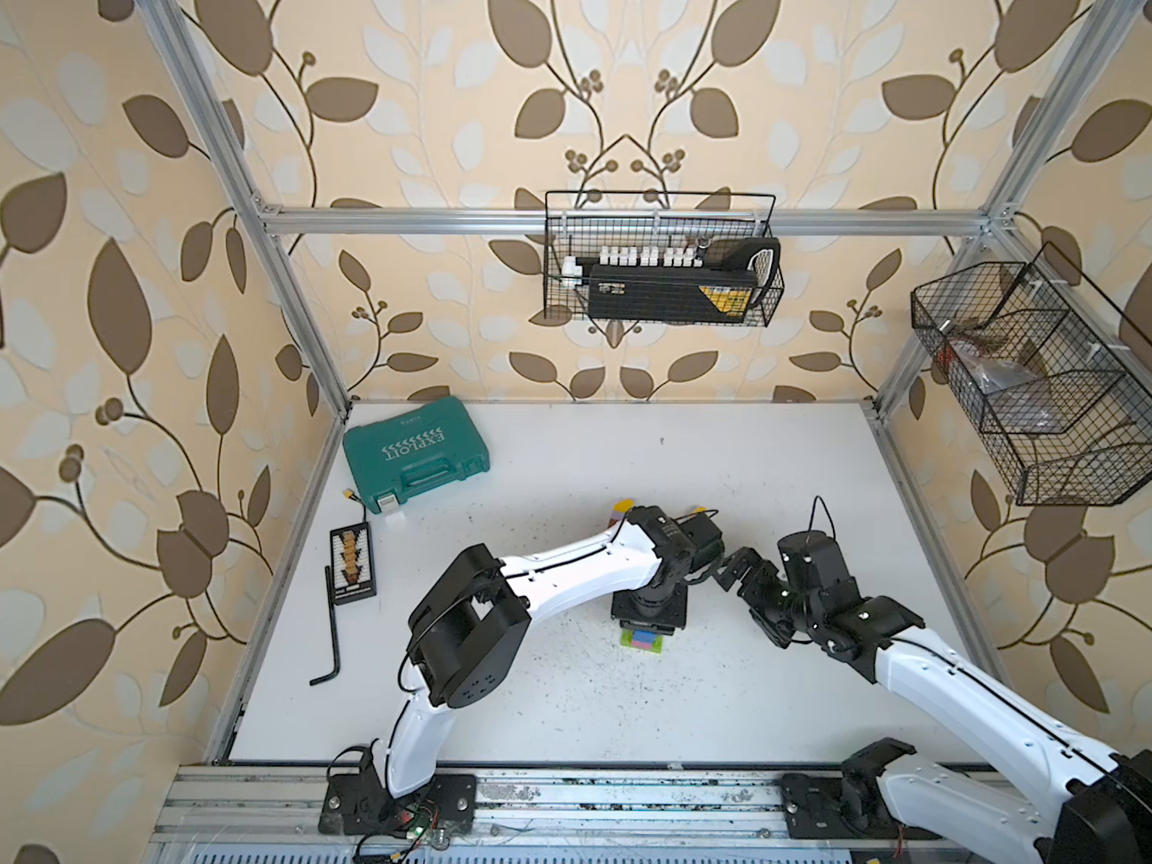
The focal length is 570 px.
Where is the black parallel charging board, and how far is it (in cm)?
(357, 564), 97.2 cm
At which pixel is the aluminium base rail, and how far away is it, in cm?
(636, 825), 74.4 cm
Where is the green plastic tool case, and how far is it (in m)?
(399, 460), 1.073 m
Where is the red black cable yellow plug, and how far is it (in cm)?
(365, 519), 103.3 cm
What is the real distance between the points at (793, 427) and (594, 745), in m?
0.773
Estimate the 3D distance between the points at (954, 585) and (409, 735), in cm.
94.5
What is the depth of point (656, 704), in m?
0.844
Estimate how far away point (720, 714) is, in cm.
83.9
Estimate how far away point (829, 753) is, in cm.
80.6
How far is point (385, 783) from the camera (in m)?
0.629
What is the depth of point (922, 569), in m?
0.988
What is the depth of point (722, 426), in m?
1.202
